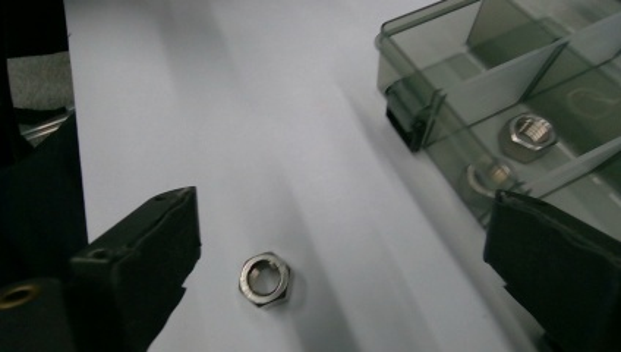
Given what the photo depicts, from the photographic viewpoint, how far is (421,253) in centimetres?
14.2

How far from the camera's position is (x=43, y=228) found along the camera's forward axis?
252mm

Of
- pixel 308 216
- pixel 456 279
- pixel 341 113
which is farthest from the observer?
pixel 341 113

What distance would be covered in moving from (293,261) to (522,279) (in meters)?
0.092

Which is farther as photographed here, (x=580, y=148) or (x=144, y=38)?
(x=144, y=38)

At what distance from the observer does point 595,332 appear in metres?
0.060

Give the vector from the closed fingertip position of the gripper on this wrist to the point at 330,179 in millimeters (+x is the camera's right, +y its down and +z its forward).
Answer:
(2, -5, 52)

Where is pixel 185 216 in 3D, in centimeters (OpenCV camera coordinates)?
(-3.3, 1.1, 8.3)

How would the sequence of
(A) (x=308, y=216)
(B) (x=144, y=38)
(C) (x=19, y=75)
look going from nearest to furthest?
1. (A) (x=308, y=216)
2. (B) (x=144, y=38)
3. (C) (x=19, y=75)

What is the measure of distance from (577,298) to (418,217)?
8.7cm

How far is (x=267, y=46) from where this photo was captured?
0.217 meters

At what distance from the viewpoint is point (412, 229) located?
0.148 metres

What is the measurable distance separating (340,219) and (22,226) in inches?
10.50

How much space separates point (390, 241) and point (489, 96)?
0.274ft

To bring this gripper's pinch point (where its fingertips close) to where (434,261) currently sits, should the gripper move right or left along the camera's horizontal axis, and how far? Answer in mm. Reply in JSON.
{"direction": "right", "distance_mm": 46}

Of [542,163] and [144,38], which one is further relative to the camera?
[144,38]

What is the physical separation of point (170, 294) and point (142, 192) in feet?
0.374

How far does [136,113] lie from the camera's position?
0.659 ft

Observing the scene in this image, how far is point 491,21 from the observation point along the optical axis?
16.7 cm

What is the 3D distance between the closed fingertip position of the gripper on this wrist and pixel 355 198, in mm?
48

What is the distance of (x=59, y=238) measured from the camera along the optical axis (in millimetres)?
247

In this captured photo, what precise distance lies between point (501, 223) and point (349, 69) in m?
0.141

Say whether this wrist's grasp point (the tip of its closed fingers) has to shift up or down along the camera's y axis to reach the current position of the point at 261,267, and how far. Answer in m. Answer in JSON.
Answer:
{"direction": "down", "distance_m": 0.035}

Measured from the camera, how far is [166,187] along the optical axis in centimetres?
17.3

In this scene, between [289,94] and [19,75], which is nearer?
[289,94]

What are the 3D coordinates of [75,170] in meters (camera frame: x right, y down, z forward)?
(-0.207, -0.004, 0.278)

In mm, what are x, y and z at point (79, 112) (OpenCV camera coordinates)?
(-151, -42, 208)
